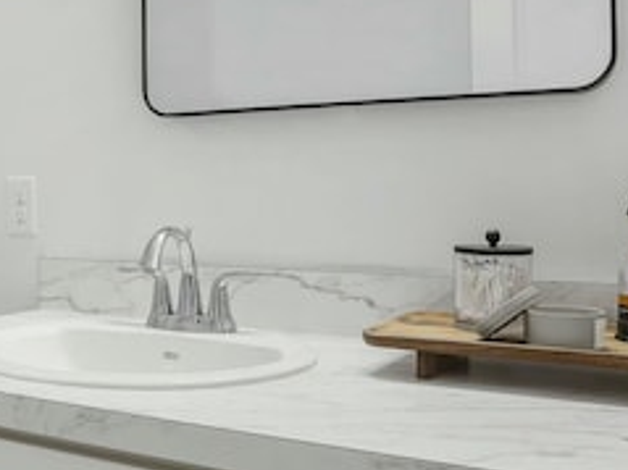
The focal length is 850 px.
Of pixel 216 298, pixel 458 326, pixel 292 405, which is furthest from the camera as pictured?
pixel 216 298

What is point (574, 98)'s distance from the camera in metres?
1.24

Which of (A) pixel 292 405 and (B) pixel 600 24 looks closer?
(A) pixel 292 405

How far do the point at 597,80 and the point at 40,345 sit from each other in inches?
36.5

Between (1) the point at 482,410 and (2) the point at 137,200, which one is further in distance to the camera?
(2) the point at 137,200

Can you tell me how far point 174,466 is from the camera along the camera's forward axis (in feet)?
2.89

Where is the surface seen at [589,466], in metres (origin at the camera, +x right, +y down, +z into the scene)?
(0.22, 0.19, 0.75)

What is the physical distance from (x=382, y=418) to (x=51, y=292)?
36.0 inches

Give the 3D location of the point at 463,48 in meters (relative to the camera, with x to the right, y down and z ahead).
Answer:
(0.22, -0.28, 1.28)

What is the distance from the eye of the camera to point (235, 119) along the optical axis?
4.75ft

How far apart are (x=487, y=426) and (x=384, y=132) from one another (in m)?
0.59

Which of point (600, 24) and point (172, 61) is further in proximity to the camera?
point (172, 61)

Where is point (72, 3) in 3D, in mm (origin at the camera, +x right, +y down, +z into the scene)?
(-470, -449, 1574)

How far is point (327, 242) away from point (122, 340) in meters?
0.37

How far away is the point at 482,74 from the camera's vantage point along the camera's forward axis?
1274 millimetres

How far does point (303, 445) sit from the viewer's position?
0.80 meters

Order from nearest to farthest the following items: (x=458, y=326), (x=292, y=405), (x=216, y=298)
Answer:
(x=292, y=405), (x=458, y=326), (x=216, y=298)

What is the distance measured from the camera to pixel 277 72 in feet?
4.62

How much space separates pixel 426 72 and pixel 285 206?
315mm

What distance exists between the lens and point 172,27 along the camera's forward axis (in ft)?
4.86

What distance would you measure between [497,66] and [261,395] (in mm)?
608

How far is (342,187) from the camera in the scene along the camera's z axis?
4.51 feet

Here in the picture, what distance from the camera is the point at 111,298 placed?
1547mm
